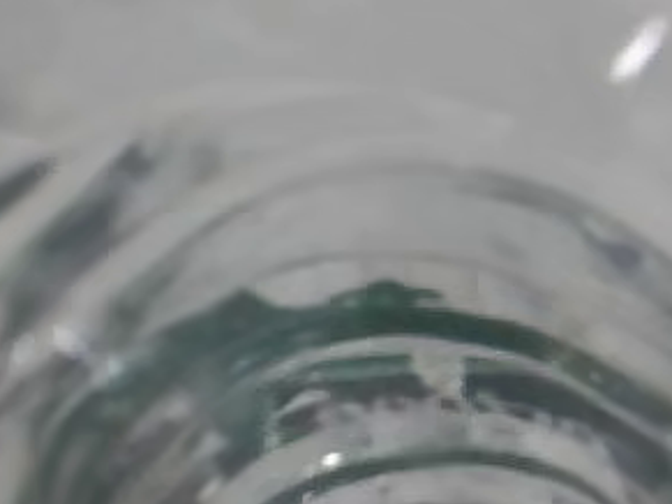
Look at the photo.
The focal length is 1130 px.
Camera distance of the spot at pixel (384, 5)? 37.4 cm
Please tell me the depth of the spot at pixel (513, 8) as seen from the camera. 37.0 cm
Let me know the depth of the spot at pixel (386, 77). 38.2 cm
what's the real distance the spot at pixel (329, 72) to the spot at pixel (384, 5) 2.9 cm
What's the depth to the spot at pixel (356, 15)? 37.5 cm
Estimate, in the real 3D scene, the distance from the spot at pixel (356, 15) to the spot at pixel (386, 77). 2.3 cm
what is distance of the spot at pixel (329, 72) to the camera 38.1 cm
